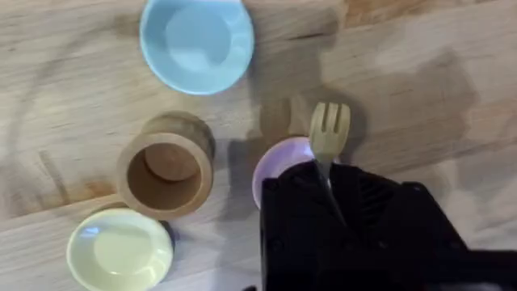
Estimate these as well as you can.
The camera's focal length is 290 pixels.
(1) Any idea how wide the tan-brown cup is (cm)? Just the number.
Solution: 5.5
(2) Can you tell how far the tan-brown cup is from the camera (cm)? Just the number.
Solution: 22.6
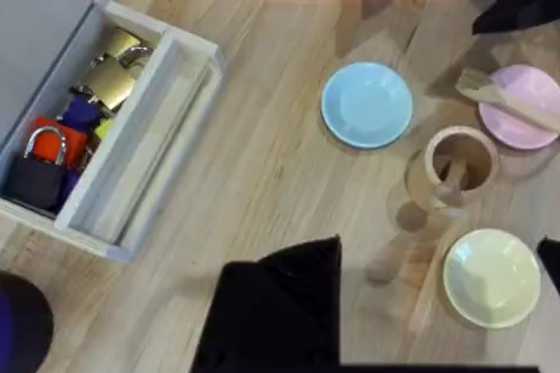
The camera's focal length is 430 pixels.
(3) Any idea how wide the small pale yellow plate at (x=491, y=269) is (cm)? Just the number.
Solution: 8.0
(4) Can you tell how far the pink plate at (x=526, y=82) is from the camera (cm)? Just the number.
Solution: 38.8
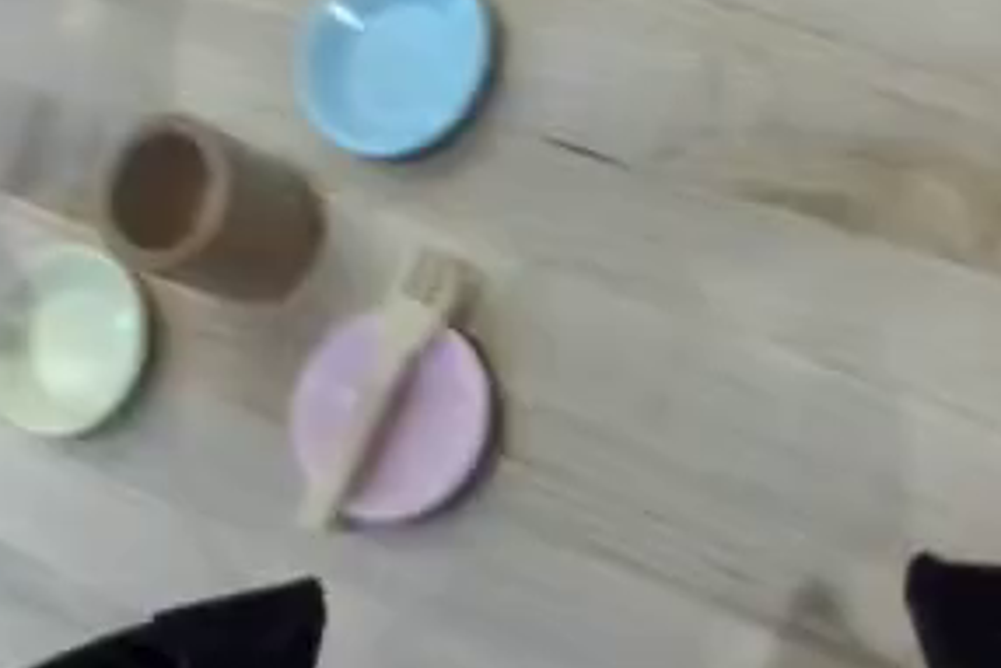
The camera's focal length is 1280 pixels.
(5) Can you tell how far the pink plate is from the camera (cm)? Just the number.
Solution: 46.6
